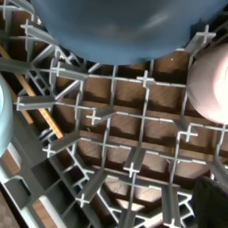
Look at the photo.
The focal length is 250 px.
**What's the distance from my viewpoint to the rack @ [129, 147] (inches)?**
12 inches

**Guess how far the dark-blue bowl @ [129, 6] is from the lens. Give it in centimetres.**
20 centimetres

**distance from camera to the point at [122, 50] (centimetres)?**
22 centimetres

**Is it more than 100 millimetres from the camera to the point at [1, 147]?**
yes

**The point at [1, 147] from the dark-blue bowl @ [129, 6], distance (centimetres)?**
16 centimetres

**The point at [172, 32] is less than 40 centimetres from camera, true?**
yes

